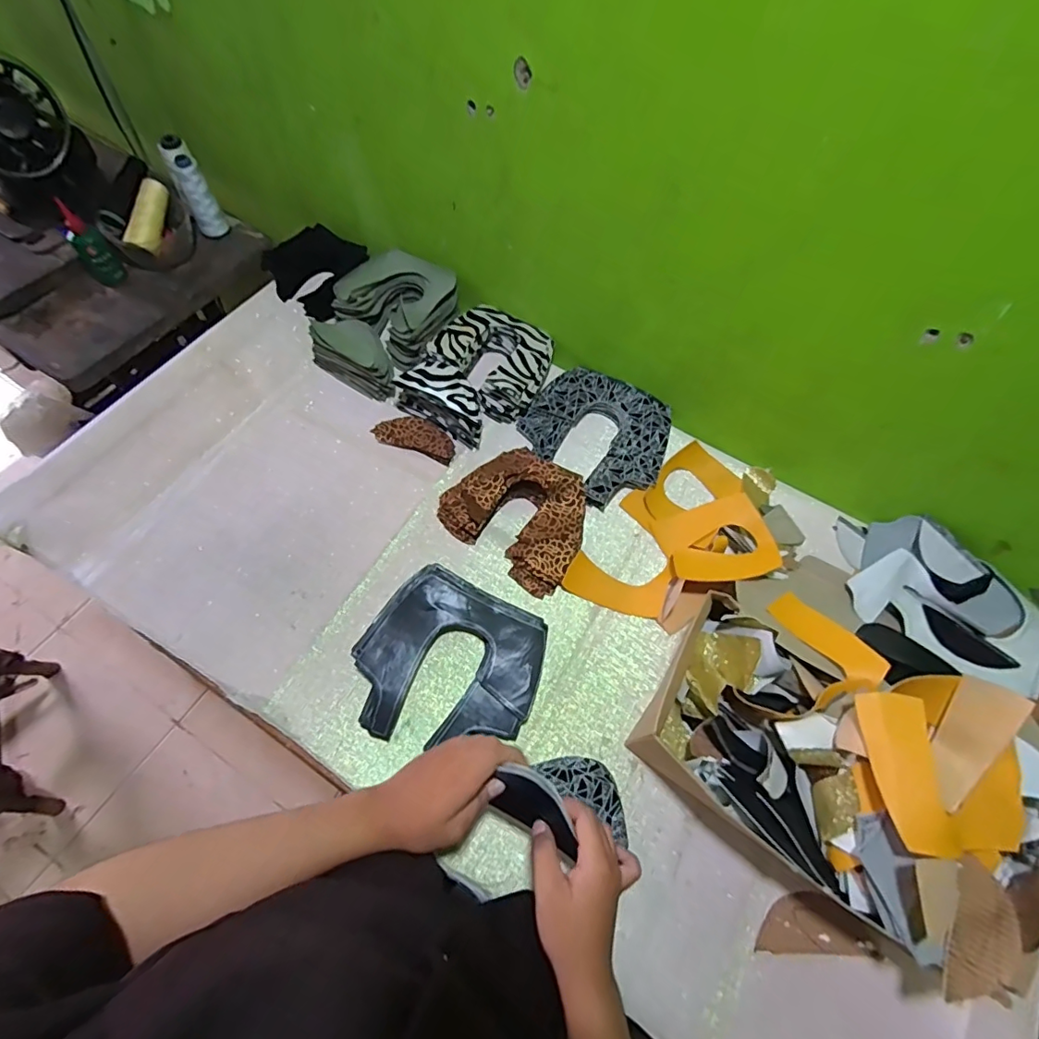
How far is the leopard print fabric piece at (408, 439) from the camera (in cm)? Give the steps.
Edges: (375, 425), (455, 453)
Actual size ≈ 11.3 cm
Size in the image = √((455 - 375)² + (453 - 425)²) = 85 px
Focal length ≈ 520 px
Distance = focal length × actual size / size in the image = 520 × 11.3 / 85 = 69.1 cm
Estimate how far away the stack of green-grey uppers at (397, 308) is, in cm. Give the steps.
Edges: (339, 280), (424, 352)
Actual size ≈ 16.6 cm
Size in the image = √((424 - 339)² + (352 - 280)²) = 111 px
Distance = focal length × actual size / size in the image = 520 × 16.6 / 111 = 77.8 cm
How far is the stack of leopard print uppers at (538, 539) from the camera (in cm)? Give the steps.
Edges: (443, 493), (562, 582)
Actual size ≈ 18.4 cm
Size in the image = √((562 - 443)² + (582 - 493)²) = 149 px
Distance = focal length × actual size / size in the image = 520 × 18.4 / 149 = 64.2 cm
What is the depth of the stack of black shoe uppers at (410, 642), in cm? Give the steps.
Edges: (352, 656), (545, 656)
Actual size ≈ 20.9 cm
Size in the image = 545 - 352 = 193 px
Distance = focal length × actual size / size in the image = 520 × 20.9 / 193 = 56.3 cm
